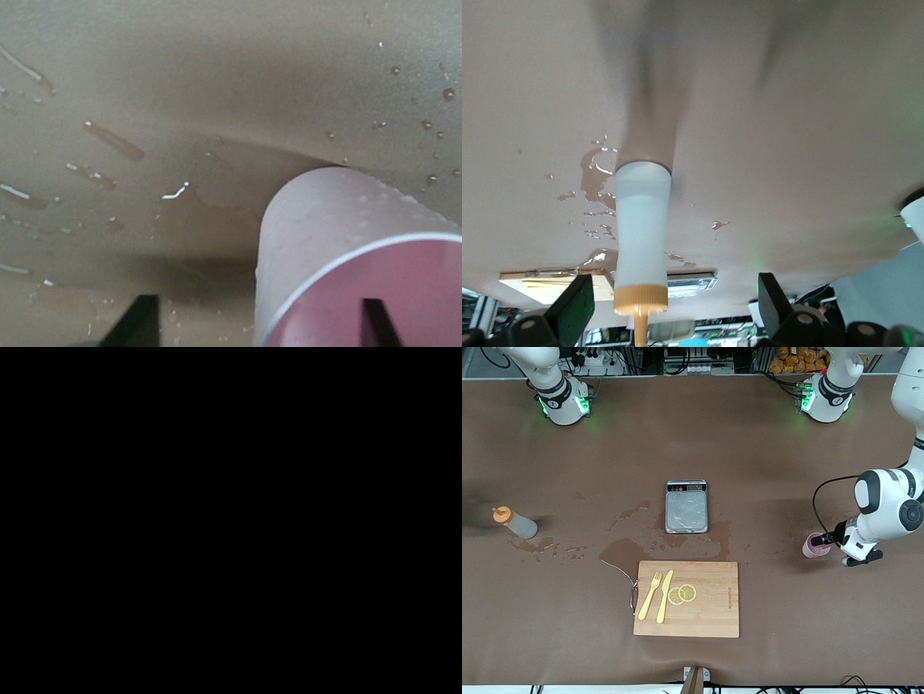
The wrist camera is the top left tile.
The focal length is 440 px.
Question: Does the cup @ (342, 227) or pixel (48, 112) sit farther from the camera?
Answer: Farther: pixel (48, 112)

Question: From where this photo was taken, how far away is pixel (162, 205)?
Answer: It's roughly 18.5 centimeters from the lens.

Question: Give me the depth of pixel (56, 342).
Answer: Approximately 20.5 centimeters.

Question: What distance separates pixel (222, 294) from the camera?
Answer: That's 20.0 centimeters.

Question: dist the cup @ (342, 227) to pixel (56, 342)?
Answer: About 15.2 centimeters.

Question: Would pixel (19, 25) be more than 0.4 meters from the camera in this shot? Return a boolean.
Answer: False

